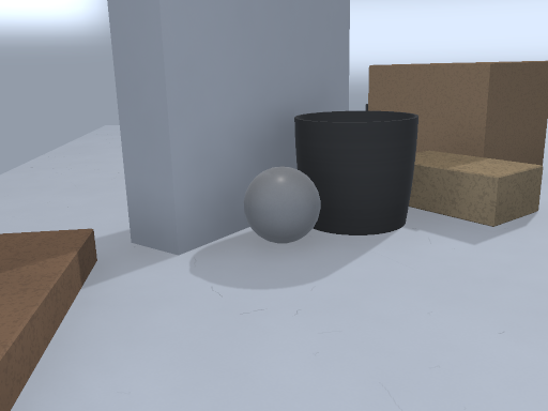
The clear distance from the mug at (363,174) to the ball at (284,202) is 5 mm.
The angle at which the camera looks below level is 15°.
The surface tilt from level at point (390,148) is 88°.
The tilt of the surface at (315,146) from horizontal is 88°.
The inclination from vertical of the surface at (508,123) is 0°.
